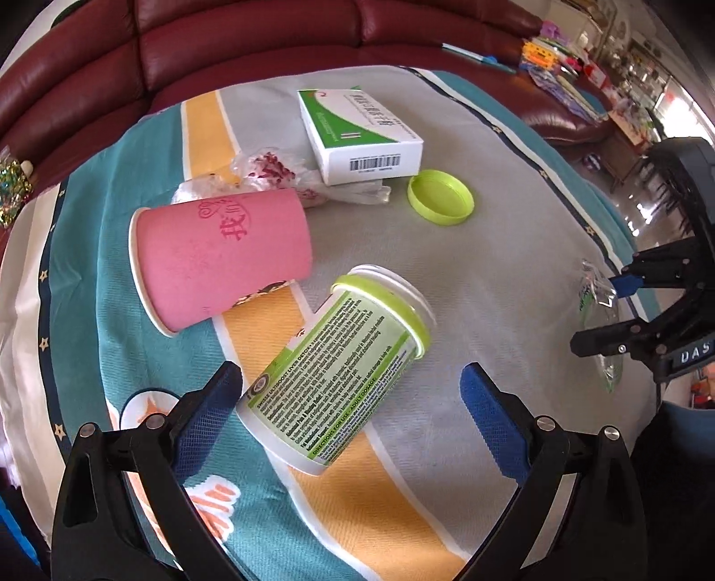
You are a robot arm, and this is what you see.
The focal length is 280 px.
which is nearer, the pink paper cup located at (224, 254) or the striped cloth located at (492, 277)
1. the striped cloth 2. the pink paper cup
2
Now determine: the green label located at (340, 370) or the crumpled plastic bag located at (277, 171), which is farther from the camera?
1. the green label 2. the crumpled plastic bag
2
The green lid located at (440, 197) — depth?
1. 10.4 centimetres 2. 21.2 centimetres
2
